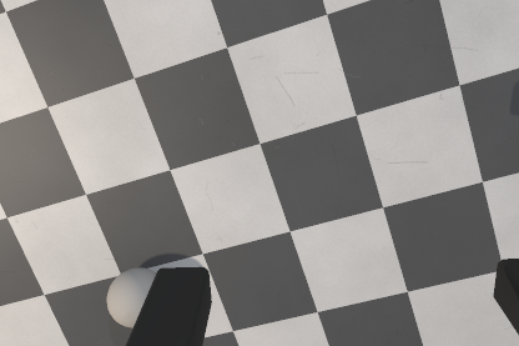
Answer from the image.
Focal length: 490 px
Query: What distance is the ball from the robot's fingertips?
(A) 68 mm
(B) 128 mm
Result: (B) 128 mm
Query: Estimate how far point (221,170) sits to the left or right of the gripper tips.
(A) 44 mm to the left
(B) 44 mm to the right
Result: (A) 44 mm to the left
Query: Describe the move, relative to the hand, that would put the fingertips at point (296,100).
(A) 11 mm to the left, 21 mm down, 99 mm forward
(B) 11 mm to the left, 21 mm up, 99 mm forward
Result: (B) 11 mm to the left, 21 mm up, 99 mm forward
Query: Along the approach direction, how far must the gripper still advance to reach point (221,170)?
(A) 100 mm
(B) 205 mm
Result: (A) 100 mm
